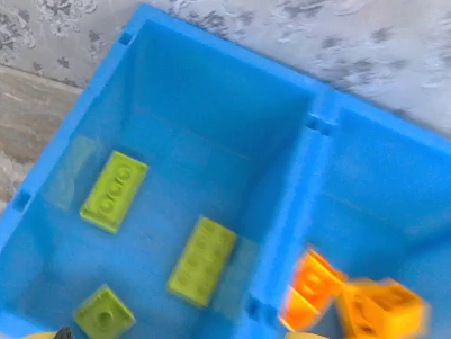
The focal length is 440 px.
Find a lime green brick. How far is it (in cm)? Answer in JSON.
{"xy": [104, 319], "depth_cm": 31.3}
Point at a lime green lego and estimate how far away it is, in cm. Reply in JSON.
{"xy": [104, 210], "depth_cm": 35.8}
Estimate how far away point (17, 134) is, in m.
0.387
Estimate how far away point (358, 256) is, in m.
0.387
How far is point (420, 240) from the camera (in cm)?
38.3
